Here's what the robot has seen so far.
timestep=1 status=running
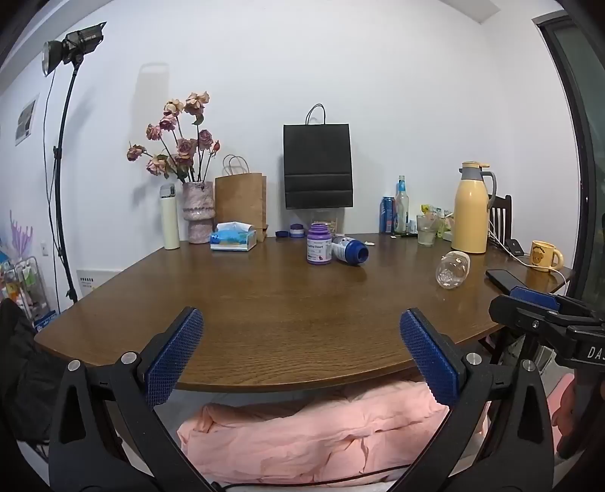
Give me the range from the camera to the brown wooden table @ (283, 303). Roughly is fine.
0.38 meters.
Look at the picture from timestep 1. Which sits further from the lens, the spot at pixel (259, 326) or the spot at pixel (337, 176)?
The spot at pixel (337, 176).
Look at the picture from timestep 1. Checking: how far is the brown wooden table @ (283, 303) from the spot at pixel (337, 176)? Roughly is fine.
0.58 meters.
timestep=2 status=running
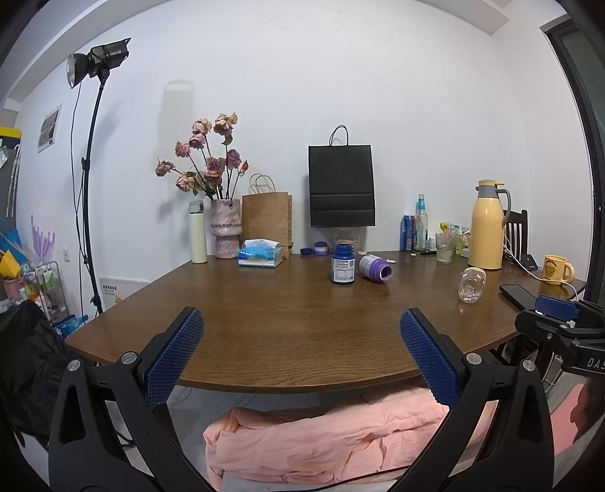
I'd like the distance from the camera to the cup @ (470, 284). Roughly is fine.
0.40 meters.
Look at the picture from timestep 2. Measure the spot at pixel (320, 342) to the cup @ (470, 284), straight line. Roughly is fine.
0.35 meters.
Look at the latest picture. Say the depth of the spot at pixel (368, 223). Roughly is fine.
0.87 meters.
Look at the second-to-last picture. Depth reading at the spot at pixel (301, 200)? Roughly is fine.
0.84 meters.
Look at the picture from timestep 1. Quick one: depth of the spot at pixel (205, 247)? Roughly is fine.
0.77 meters.
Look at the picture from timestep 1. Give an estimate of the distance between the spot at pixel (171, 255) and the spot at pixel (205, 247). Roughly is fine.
0.13 meters.
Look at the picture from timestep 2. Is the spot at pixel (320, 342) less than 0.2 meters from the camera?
No.
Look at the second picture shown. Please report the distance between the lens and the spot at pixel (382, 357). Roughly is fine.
0.27 meters.
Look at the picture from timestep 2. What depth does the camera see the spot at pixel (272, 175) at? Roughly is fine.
0.97 meters.
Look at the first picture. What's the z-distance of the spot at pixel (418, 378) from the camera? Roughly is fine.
0.27 meters.
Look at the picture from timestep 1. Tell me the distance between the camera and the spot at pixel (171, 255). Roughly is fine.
0.67 meters.
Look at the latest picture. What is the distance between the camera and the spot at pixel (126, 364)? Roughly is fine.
0.06 meters.
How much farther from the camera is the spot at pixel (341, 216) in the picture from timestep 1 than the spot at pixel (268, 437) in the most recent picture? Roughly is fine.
0.78 meters.
